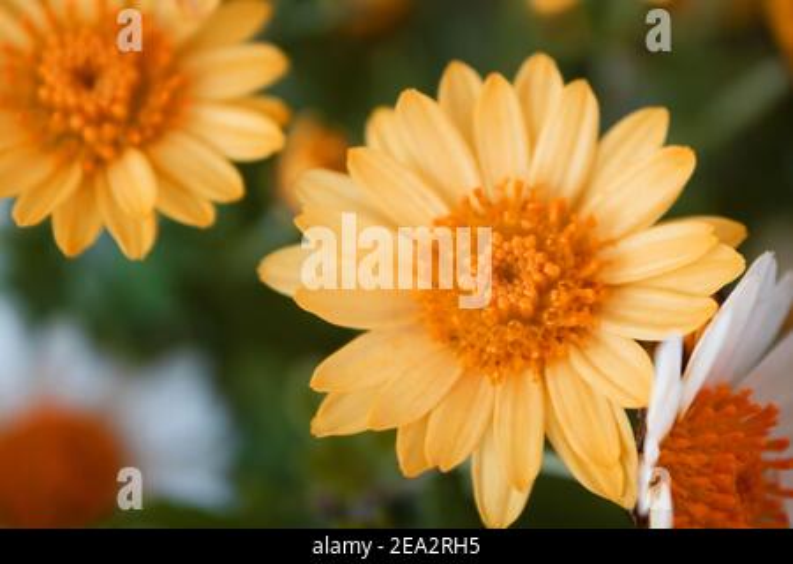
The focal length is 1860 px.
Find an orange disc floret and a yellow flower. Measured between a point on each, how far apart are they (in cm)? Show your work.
Orange disc floret: pixel (522, 284), depth: about 19.3 cm
Yellow flower: pixel (538, 281), depth: about 19.3 cm
Difference in the image plane: about 0.2 cm
Depth difference = 19.3 - 19.3 = 0.0 cm
Total distance = sqrt(difference in the image plane^2 + depth difference^2) = sqrt(0.2^2 + 0.0^2) = 0.2 cm
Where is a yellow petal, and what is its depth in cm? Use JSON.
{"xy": [360, 307], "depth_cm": 19.2}
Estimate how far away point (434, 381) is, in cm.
19.0
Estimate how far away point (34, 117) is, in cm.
20.6
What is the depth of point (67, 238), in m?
0.197
